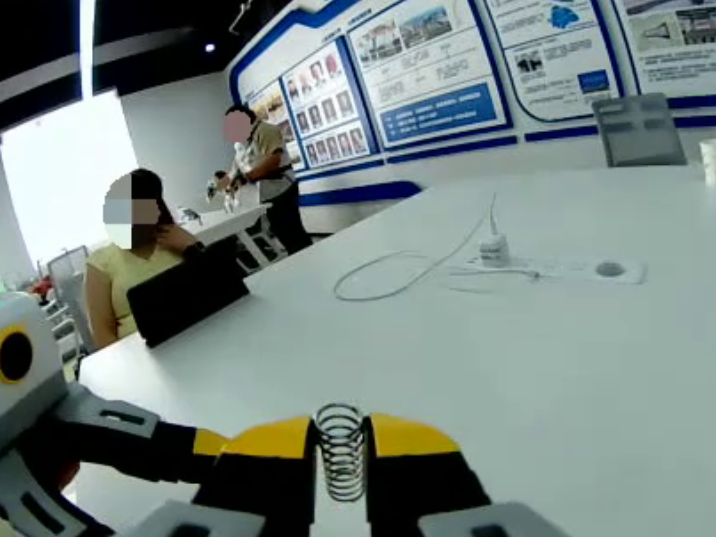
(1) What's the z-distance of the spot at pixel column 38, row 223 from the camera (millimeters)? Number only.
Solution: 3109
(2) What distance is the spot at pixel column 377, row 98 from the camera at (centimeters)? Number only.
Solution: 277.6
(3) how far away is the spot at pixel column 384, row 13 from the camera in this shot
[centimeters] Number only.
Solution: 228.0
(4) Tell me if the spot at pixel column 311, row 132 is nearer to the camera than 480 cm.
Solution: yes
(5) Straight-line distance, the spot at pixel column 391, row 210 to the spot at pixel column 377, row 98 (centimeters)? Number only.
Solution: 209.4
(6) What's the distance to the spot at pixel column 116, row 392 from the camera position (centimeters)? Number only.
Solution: 44.6
